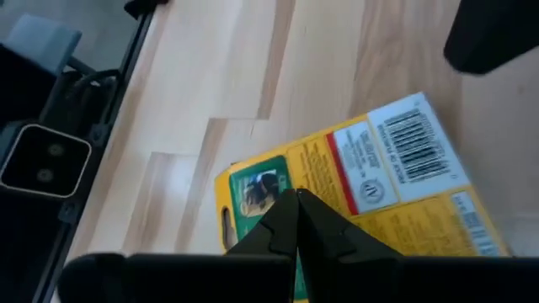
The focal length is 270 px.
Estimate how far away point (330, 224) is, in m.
0.072
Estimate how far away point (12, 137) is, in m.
0.168
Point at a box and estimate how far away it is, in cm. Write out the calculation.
Position in the image: (379, 165)
Opposite edges: (221, 174), (466, 174)
Span in the image = 466 - 221 = 245 px
Real span ~ 10.9 cm
Depth = focal length * real span / span in the image = 270 * 10.9 / 245 = 12.0 cm
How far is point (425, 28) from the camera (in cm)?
12.9
